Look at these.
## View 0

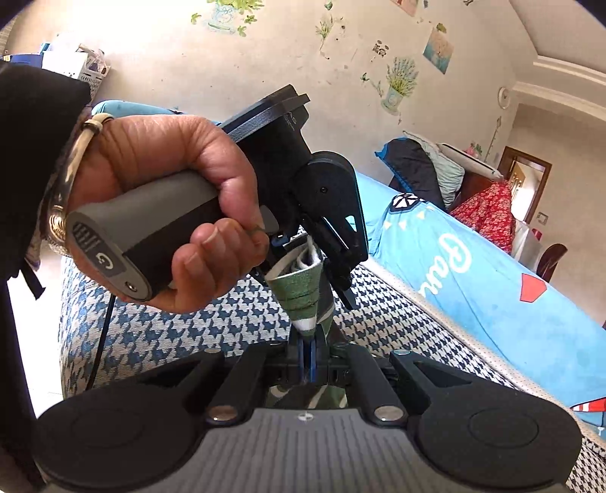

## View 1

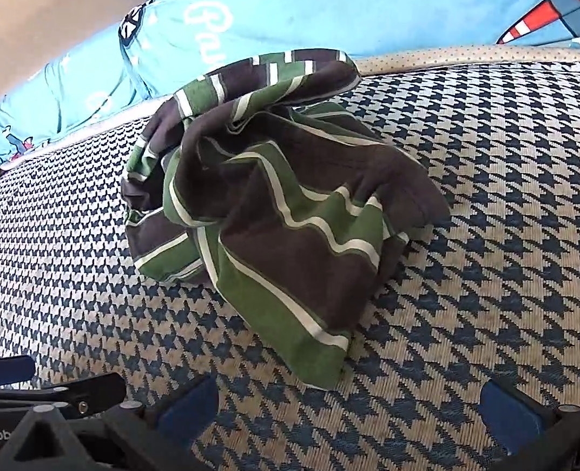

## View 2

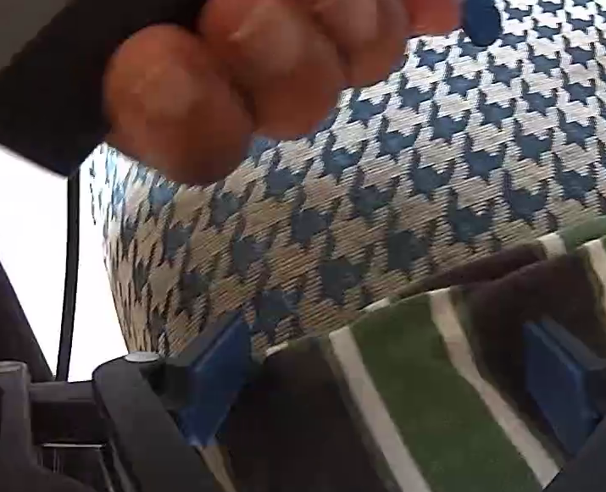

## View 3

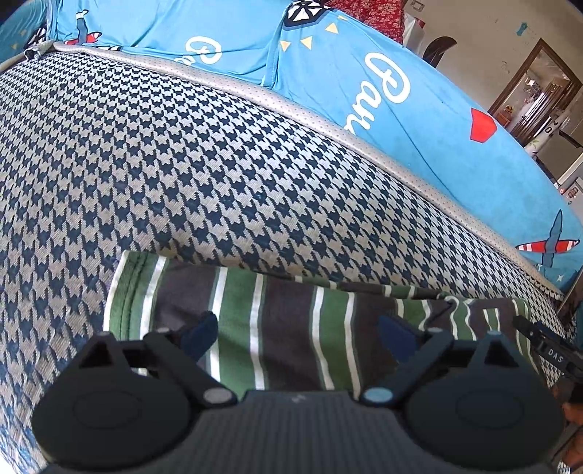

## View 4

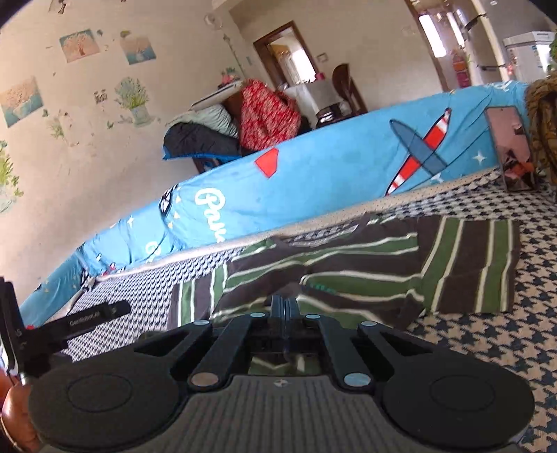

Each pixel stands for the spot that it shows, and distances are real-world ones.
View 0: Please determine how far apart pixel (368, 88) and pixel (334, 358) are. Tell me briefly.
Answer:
Somewhere around 1.94 metres.
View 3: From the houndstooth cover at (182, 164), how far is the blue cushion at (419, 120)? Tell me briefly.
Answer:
Straight line: 0.34 metres.
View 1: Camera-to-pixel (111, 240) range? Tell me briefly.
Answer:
The depth is 0.41 metres.
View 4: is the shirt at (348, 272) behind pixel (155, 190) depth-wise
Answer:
no
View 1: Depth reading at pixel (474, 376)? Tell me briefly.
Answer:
Around 0.18 metres.
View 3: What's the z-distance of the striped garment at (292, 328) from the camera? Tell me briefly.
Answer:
Maybe 0.20 metres.
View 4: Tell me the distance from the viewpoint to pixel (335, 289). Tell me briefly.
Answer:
Maybe 0.32 metres.
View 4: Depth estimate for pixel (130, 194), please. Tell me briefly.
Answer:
Looks like 1.56 metres.
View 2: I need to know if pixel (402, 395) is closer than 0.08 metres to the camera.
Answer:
no
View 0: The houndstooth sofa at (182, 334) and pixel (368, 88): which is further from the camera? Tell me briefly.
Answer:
The more distant is pixel (368, 88).
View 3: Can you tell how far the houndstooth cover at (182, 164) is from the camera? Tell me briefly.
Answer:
Around 0.25 metres.
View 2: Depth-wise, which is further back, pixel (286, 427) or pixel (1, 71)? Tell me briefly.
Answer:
Pixel (286, 427) is deeper.
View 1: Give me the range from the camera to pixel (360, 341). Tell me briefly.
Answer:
It's 0.22 metres away.
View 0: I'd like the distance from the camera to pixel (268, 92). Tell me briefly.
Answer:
It's about 1.35 metres away.
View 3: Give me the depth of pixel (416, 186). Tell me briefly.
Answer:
The depth is 0.38 metres.
